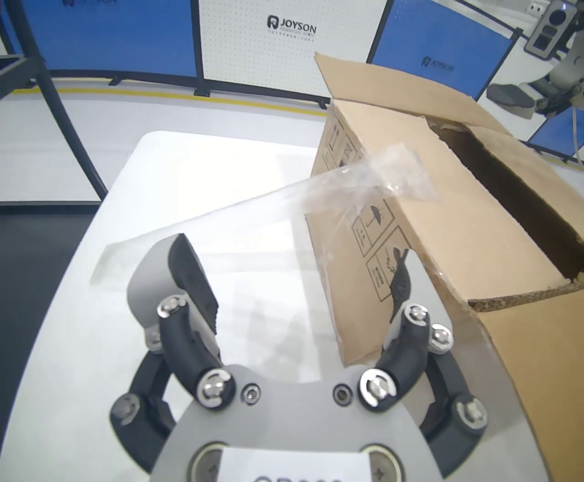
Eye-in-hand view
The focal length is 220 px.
1. Say which is more distant from the camera: point (380, 128) or point (110, 26). Return JSON.
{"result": "point (110, 26)"}
2. how far away is point (489, 424) from point (250, 285)
Use metres. Roughly is fine. Return JSON.
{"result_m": 0.30}
3. Could you tell me how far apart point (110, 26) and point (500, 276) really are, in metres? Roughly is fine. Return JSON.
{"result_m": 2.60}
4. Report the depth value at point (250, 285). Use metres. Roughly is fine. Return JSON.
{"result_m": 0.26}
5. how about point (252, 271), is it farther than 0.16 m from the camera
Return JSON.
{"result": true}
6. Work out whether point (443, 184) or point (489, 424) is the more distant one. Return JSON.
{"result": "point (489, 424)"}
7. Between point (380, 128) and point (443, 184), how far is it, in metres? Roughly is fine. Return JSON.
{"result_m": 0.08}
8. What is the distance between the camera and point (500, 276), in metres? Roughly is fine. Return JSON.
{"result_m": 0.11}
